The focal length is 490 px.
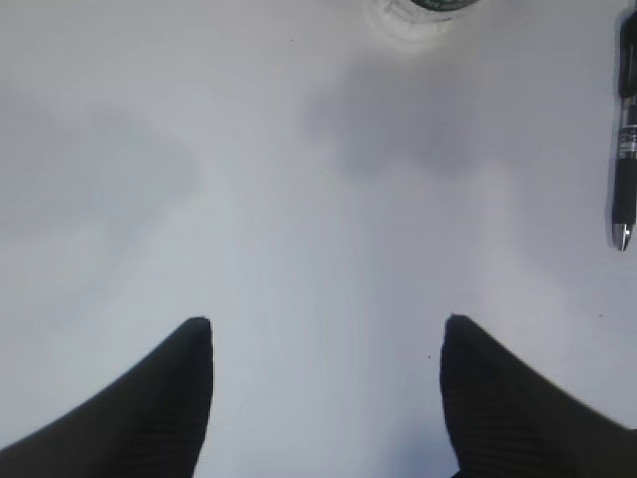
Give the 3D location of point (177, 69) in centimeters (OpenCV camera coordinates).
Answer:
(-7.8, -8.4, 27.0)

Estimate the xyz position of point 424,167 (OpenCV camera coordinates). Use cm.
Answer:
(6.1, -3.2, 28.4)

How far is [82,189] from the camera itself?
0.27 meters

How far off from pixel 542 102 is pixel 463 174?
6.3 centimetres

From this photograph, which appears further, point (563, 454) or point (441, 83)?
point (441, 83)

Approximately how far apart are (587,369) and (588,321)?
1.16 inches

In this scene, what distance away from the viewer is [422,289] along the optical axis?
0.943ft

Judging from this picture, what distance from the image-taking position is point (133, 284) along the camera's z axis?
274 millimetres

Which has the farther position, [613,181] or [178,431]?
[613,181]

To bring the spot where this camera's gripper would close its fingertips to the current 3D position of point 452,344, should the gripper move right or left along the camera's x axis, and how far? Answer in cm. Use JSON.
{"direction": "right", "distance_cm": 2.8}

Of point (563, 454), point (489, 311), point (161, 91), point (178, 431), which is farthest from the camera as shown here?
point (489, 311)

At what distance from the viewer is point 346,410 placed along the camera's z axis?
0.941 feet

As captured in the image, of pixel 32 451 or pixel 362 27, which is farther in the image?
pixel 362 27

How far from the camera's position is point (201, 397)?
109mm

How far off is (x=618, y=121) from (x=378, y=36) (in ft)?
0.50

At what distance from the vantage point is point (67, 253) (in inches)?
10.62

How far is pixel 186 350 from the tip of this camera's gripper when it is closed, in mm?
36

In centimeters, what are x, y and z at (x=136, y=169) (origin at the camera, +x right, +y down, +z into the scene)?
(-10.0, -2.9, 27.1)

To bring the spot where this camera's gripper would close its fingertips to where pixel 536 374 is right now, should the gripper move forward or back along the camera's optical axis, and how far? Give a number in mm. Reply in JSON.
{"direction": "back", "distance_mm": 30}

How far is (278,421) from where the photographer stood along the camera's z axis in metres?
0.28

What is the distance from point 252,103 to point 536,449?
236 mm

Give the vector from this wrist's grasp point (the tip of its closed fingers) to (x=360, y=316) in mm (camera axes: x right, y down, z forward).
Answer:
(22, 23, 165)

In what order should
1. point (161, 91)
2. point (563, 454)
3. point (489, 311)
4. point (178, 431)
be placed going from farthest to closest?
point (489, 311) → point (161, 91) → point (178, 431) → point (563, 454)

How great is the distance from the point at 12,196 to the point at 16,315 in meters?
0.06

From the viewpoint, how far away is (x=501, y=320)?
0.959 feet

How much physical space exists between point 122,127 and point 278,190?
0.09 metres

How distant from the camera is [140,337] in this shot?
275mm
